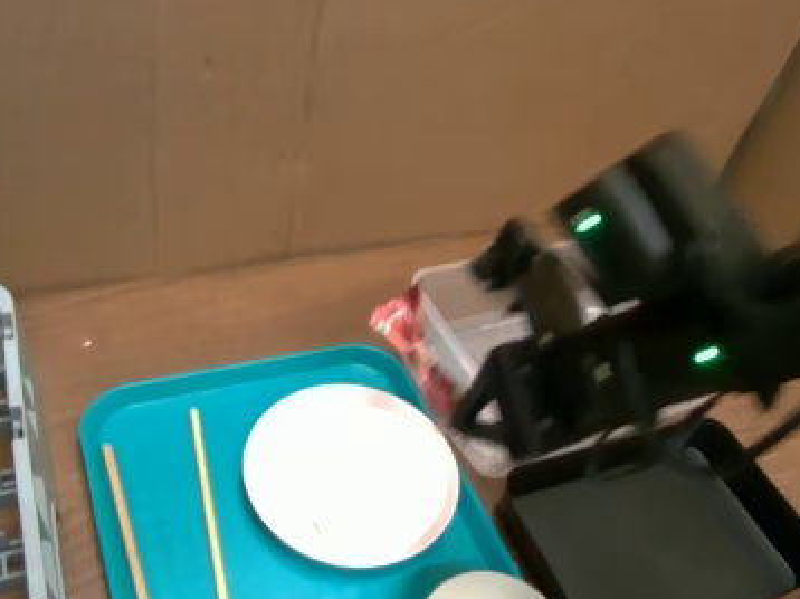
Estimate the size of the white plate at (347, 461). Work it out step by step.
True span ≈ 18.5 cm
Opposite edges: (244, 476), (456, 476)
Span in pixels = 456 − 244 = 212 px
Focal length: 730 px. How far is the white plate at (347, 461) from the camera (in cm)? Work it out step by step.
Distance = focal length × true span / span in pixels = 730 × 18.5 / 212 = 63.7 cm
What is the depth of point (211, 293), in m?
0.76
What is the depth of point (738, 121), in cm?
100.2
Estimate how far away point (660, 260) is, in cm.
33.6
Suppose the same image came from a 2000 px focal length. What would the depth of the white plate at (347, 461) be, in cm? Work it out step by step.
Distance = focal length × true span / span in pixels = 2000 × 18.5 / 212 = 174.5 cm
